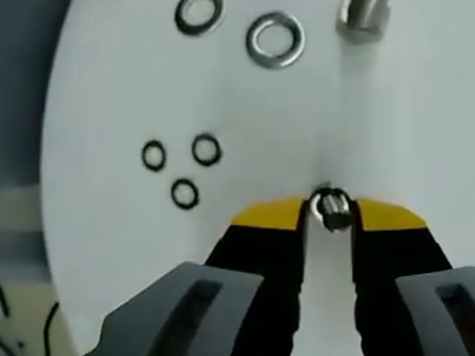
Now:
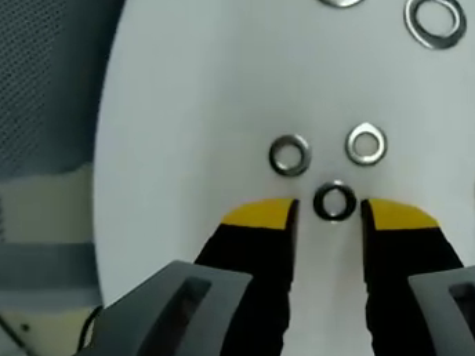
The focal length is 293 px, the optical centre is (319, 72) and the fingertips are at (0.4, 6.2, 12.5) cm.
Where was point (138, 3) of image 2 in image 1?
[73, 32]
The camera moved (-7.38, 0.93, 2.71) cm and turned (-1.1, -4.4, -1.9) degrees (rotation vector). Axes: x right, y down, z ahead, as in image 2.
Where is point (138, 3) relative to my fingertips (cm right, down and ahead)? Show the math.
Match in image 1: (73, 32)
Lens distortion: too large to triangulate
Depth ~ 15.6 cm
Right of the camera ~ -11.4 cm
Down from the camera ~ -4.3 cm
Offset = (right, down, depth) - fingertips = (-11.4, -4.3, 15.6) - (0.4, 6.2, 12.5) = (-11.8, -10.5, 3.1) cm
Between the fingers? no
